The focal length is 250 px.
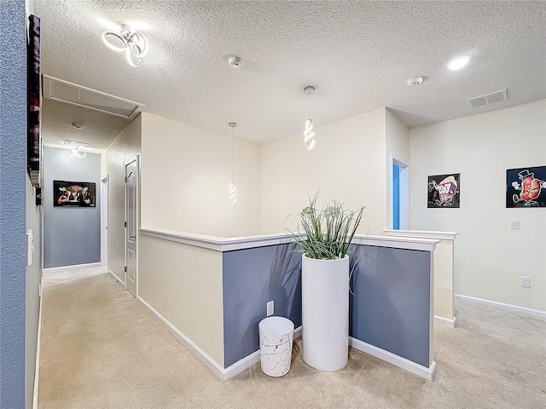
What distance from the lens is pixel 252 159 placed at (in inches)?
186

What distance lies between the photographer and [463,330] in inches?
103

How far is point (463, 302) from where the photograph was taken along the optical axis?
11.3ft

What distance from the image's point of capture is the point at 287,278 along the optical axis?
2.32 metres

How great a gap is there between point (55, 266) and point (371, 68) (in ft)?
21.4

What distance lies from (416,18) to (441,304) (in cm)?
277

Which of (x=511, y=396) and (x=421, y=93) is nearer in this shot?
(x=511, y=396)

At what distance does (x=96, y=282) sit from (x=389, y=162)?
5.02 m

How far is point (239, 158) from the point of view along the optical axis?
177 inches

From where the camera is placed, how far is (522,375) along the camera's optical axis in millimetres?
1922

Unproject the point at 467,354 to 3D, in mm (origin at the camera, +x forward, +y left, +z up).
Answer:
(2180, -1704, -1316)

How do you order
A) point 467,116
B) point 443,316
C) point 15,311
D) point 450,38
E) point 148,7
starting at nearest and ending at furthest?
1. point 15,311
2. point 148,7
3. point 450,38
4. point 443,316
5. point 467,116

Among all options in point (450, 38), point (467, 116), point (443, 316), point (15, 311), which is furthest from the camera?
point (467, 116)

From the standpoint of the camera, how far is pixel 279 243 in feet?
7.32

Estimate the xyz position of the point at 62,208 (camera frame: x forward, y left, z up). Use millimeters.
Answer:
(5148, 4342, -79)

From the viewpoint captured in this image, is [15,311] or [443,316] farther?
[443,316]

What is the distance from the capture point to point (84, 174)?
542 cm

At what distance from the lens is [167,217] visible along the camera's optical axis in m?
3.51

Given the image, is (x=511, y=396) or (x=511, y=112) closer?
(x=511, y=396)

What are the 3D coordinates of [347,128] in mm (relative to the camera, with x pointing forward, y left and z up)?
(3482, -1043, 1066)

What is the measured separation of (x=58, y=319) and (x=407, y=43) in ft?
14.7

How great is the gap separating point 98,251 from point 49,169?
6.34 ft

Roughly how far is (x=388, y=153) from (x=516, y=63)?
132 cm
